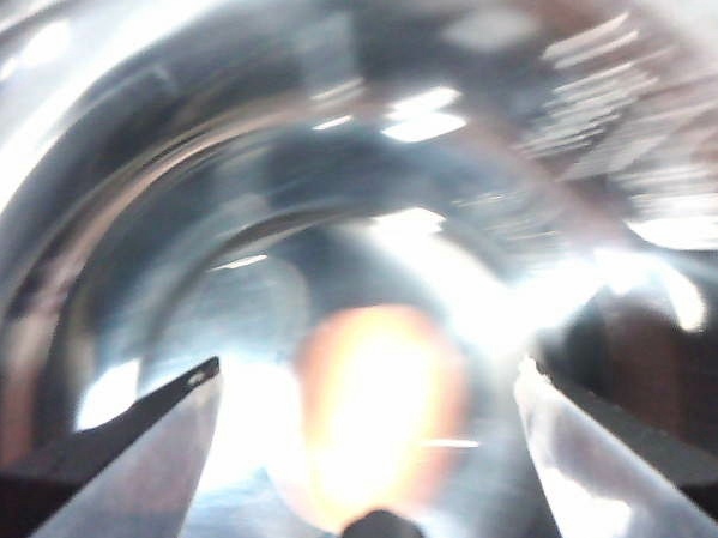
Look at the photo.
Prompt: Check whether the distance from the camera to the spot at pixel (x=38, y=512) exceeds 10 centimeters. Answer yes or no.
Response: No.

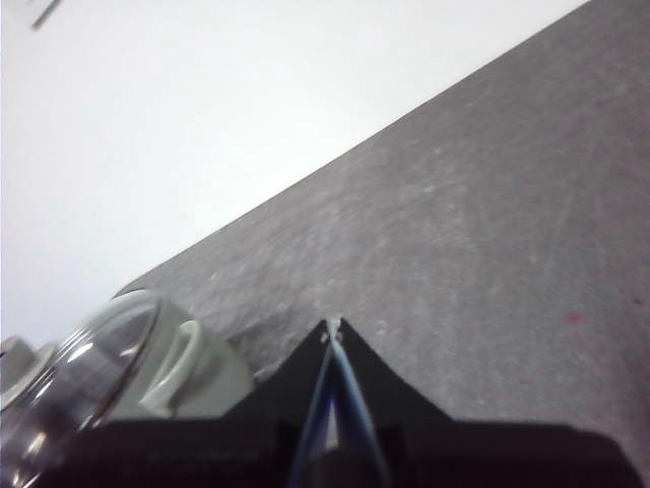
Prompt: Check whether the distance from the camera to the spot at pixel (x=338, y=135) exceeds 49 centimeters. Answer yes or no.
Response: Yes.

